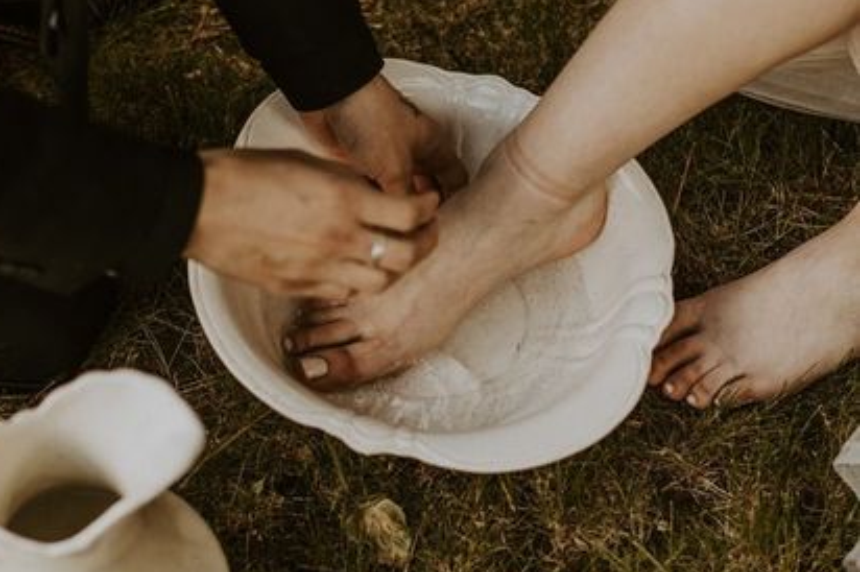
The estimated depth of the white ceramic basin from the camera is 1.44 m.
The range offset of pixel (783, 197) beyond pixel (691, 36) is 0.32 m.
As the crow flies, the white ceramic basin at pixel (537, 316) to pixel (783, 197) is 0.25 m.
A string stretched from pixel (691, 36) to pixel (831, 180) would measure 0.36 m.
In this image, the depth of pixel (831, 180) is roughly 1.58 m.
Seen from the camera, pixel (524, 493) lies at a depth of 1.45 m.
